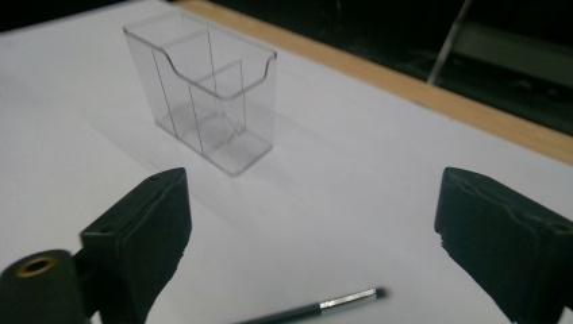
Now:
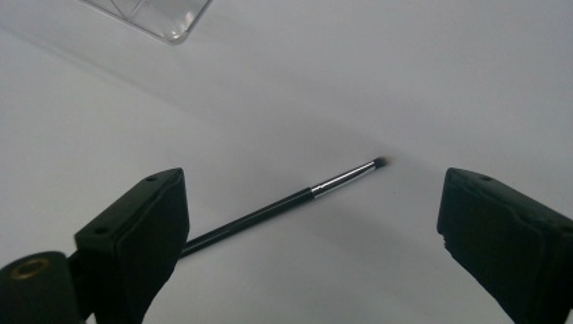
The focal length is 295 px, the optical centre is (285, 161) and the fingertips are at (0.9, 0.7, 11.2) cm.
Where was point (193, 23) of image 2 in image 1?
[249, 165]
